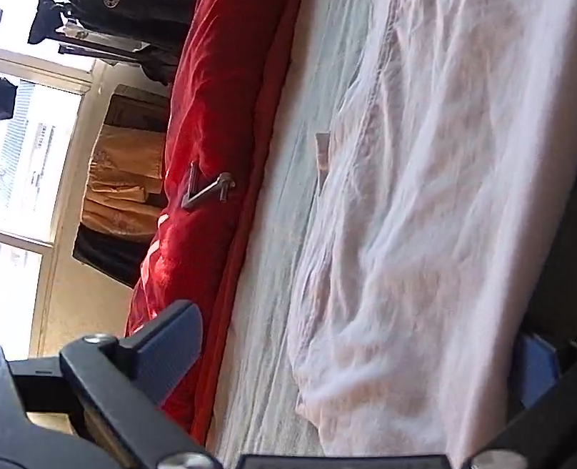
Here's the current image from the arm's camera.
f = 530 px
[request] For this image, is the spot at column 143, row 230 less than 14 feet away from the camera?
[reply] yes
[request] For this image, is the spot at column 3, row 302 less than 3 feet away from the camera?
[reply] no
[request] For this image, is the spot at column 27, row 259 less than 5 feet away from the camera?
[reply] no
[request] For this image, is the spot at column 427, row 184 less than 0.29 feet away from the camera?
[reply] no
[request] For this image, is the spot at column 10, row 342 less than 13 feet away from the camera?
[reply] yes
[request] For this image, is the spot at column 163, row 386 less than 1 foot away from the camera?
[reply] yes
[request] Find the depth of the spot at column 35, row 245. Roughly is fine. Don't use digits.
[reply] seven feet
